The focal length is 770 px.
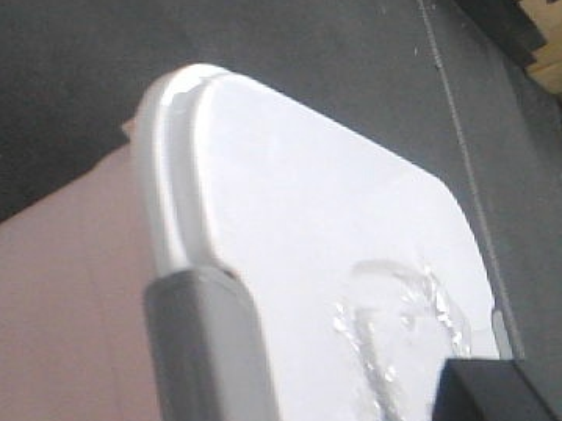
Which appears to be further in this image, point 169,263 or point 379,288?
point 379,288

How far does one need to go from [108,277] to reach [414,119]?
2.866 ft

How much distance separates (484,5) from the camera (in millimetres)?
1573

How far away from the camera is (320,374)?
268 mm

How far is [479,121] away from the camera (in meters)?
1.46

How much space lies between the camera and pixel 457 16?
1.55m

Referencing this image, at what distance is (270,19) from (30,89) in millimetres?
397

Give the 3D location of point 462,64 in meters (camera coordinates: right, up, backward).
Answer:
(0.322, 0.261, -1.462)

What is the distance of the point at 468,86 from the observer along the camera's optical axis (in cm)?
146.4

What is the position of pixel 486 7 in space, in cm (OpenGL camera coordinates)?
(39.0, 39.3, -158.2)

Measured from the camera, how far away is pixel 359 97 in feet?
3.08

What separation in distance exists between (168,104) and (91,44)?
0.25 m

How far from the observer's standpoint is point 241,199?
0.857ft

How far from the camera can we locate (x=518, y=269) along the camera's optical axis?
4.662ft

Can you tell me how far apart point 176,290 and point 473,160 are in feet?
3.82

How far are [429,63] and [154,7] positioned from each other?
30.43 inches

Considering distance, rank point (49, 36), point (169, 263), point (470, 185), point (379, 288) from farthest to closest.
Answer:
point (470, 185)
point (49, 36)
point (379, 288)
point (169, 263)

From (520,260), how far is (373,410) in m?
1.23

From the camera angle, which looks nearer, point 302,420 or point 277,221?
point 302,420

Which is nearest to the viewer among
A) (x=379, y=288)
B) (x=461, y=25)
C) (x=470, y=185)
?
(x=379, y=288)

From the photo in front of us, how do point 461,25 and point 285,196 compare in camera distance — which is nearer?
point 285,196

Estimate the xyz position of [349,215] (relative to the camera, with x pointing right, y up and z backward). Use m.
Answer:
(0.029, -0.002, -0.337)

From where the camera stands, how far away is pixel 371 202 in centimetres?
36.3
